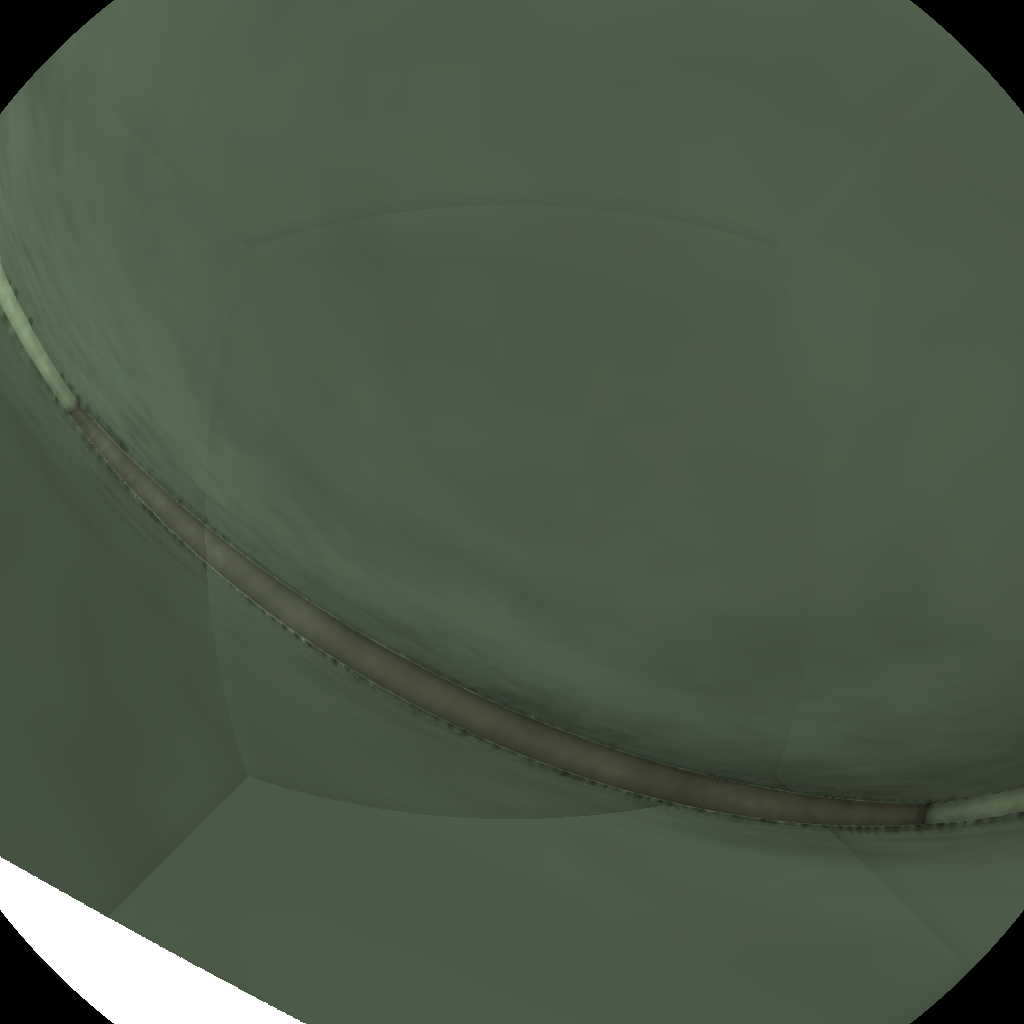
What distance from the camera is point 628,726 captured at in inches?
19.06

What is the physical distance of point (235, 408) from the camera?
0.672 ft

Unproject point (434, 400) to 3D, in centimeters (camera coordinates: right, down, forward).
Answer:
(-2.6, -3.8, 12.8)

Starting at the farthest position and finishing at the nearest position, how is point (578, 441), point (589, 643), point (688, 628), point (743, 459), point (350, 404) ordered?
point (589, 643) > point (688, 628) > point (350, 404) > point (578, 441) > point (743, 459)

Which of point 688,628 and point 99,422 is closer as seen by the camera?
point 688,628

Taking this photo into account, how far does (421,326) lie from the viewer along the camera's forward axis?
4.08 inches

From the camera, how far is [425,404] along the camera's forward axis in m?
0.131

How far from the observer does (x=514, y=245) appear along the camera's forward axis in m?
0.074

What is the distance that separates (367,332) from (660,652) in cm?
22.7

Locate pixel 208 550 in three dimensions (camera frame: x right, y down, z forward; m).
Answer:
(-0.960, 0.122, 0.974)

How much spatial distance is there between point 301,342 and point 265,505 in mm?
294

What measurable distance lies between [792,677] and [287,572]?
2.712 feet

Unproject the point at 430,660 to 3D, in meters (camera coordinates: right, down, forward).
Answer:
(-0.159, 0.289, 0.713)

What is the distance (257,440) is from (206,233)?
0.515 feet

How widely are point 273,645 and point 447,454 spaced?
0.133 m

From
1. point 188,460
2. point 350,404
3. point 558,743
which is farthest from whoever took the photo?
point 558,743

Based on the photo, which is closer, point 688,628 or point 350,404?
point 350,404

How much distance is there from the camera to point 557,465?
128mm

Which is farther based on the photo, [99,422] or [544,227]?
[99,422]

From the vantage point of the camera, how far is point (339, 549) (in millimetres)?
341

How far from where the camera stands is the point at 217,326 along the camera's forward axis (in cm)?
14.1

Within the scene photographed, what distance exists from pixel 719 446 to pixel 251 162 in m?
0.166

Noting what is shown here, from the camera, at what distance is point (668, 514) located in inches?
4.86
